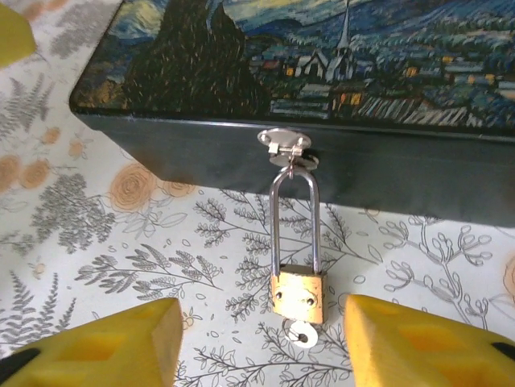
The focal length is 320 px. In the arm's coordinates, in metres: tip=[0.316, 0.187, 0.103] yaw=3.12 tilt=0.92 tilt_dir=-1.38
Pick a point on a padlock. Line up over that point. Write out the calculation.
Padlock: at (297, 296)
Going straight down, the gripper lands at: (306, 327)
Error right in the image: about -0.001 m
Error up in the image: about 0.015 m
Image right, in the arm's axes = (cos(yaw), sin(yaw)) = (cos(3.12), sin(3.12)) = (-1.000, 0.022)
Image up, in the arm's axes = (-sin(yaw), cos(yaw)) = (-0.022, -1.000)
Move = error right * image right + error up * image up = -0.001 * (-1.000, 0.022) + 0.015 * (-0.022, -1.000) = (0.001, -0.015) m
Goal = tip + move = (0.316, 0.187) + (0.001, -0.015) = (0.317, 0.172) m
Length of the move = sqrt(0.001^2 + (-0.015)^2) = 0.015 m
Already lined up (within 0.02 m)? 0.015 < 0.02, so yes
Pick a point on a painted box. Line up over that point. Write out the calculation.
Painted box: at (338, 48)
Going straight down, the gripper lands at: (306, 327)
Error right in the image: about 0.035 m
Error up in the image: about 0.103 m
Image right, in the arm's axes = (cos(yaw), sin(yaw)) = (cos(3.12), sin(3.12)) = (-1.000, 0.022)
Image up, in the arm's axes = (-sin(yaw), cos(yaw)) = (-0.022, -1.000)
Move = error right * image right + error up * image up = 0.035 * (-1.000, 0.022) + 0.103 * (-0.022, -1.000) = (-0.037, -0.102) m
Goal = tip + move = (0.316, 0.187) + (-0.037, -0.102) = (0.279, 0.085) m
Length of the move = sqrt((-0.037)^2 + (-0.102)^2) = 0.109 m
Already lined up (within 0.02 m)? 0.109 >= 0.02, so no
